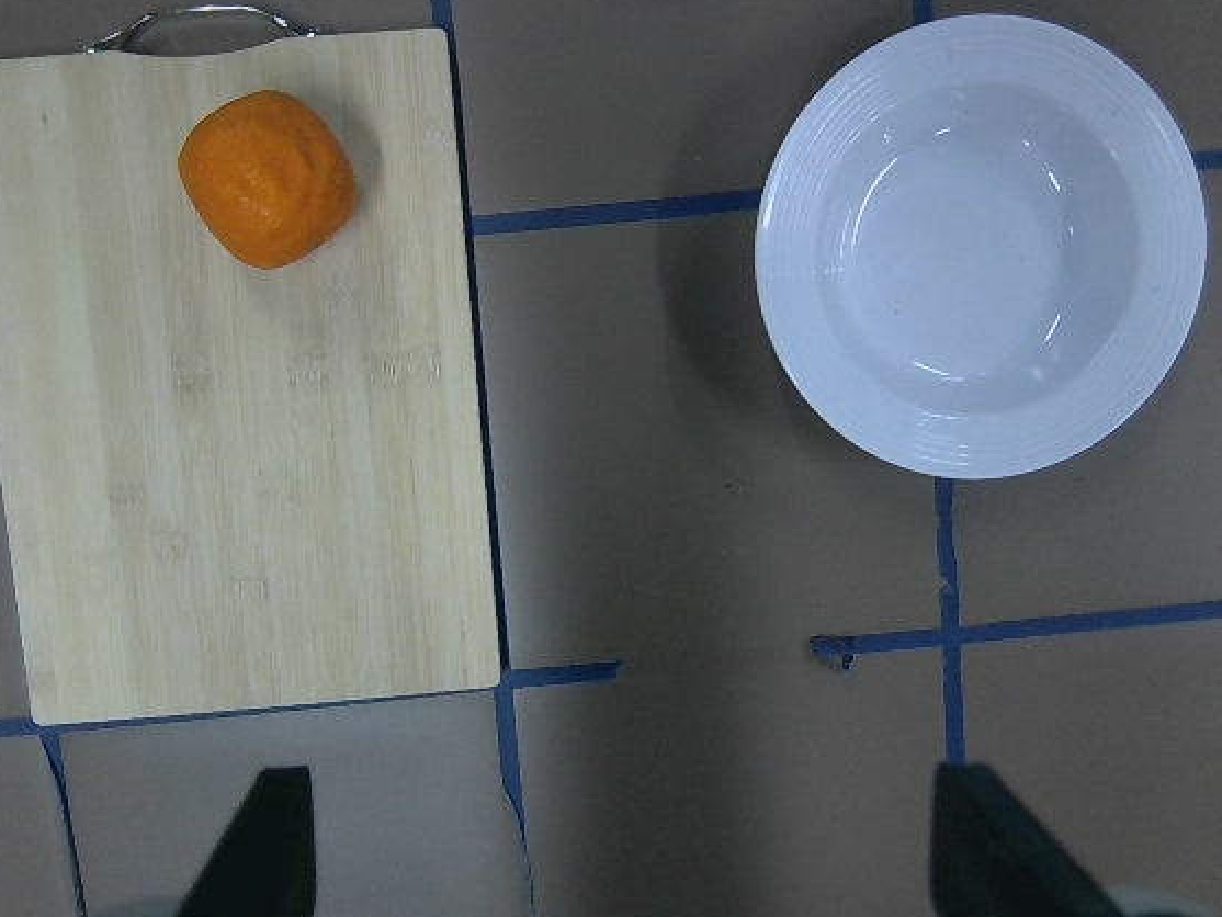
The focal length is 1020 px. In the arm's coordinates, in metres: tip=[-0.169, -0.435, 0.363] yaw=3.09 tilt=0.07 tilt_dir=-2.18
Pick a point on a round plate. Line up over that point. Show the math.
Round plate: at (983, 216)
Spot straight below the gripper: (540, 497)
Gap right in the picture ≈ 0.228 m
Gap up in the picture ≈ 0.139 m
Picture right, in the arm's axes = (cos(yaw), sin(yaw)) = (cos(3.09), sin(3.09)) = (-0.999, 0.052)
Picture up, in the arm's axes = (-sin(yaw), cos(yaw)) = (-0.052, -0.999)
Move = gap right × picture right + gap up × picture up = 0.228 × (-0.999, 0.052) + 0.139 × (-0.052, -0.999) = (-0.235, -0.127) m
Target = tip + move = (-0.169, -0.435) + (-0.235, -0.127) = (-0.404, -0.562) m
Length of the move = √((-0.235)² + (-0.127)²) = 0.267 m
Lined up before moving (within 0.02 m)? 0.267 ≥ 0.02, so no
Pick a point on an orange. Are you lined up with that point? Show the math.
Orange: at (262, 165)
Spot straight below the gripper: (540, 497)
Gap right in the picture ≈ -0.116 m
Gap up in the picture ≈ 0.154 m
Picture right, in the arm's axes = (cos(yaw), sin(yaw)) = (cos(3.09), sin(3.09)) = (-0.999, 0.052)
Picture up, in the arm's axes = (-sin(yaw), cos(yaw)) = (-0.052, -0.999)
Move = gap right × picture right + gap up × picture up = -0.116 × (-0.999, 0.052) + 0.154 × (-0.052, -0.999) = (0.108, -0.160) m
Target = tip + move = (-0.169, -0.435) + (0.108, -0.160) = (-0.061, -0.595) m
Length of the move = √(0.108² + (-0.160)²) = 0.193 m
Lined up (within 0.02 m)? 0.193 ≥ 0.02, so no
